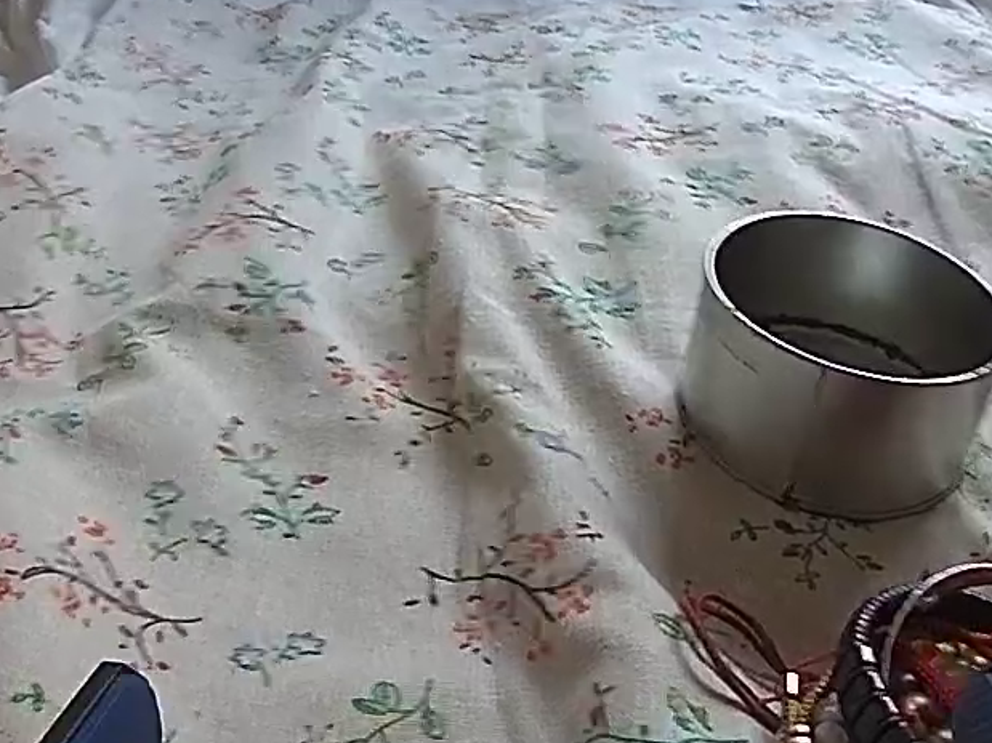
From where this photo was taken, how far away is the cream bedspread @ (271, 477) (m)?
0.292 m
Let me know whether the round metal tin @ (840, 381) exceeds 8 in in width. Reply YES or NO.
NO
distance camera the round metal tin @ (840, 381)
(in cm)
25.4 cm
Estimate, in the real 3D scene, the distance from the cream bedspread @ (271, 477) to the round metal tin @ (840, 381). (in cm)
16.8 cm
